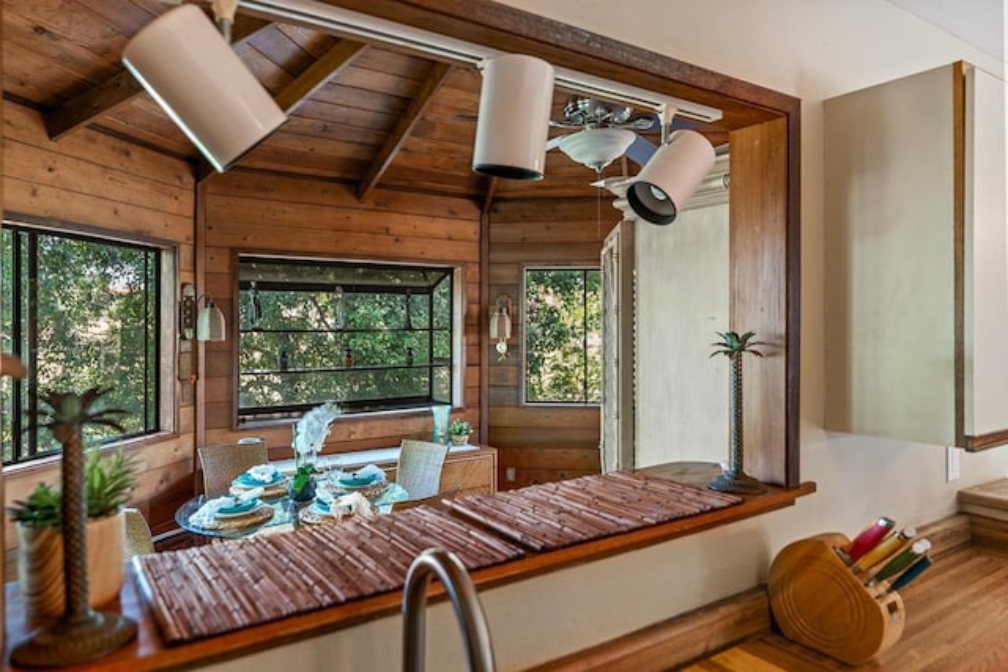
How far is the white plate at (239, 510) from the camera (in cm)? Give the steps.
Edges: (215, 513), (262, 506)
True size ≈ 20.4 cm
Size in the image = √((262 − 215)² + (513 − 506)²) = 48 px
Focal length ≈ 620 px
Distance = focal length × true size ÷ size in the image = 620 × 20.4 ÷ 48 = 263.5 cm
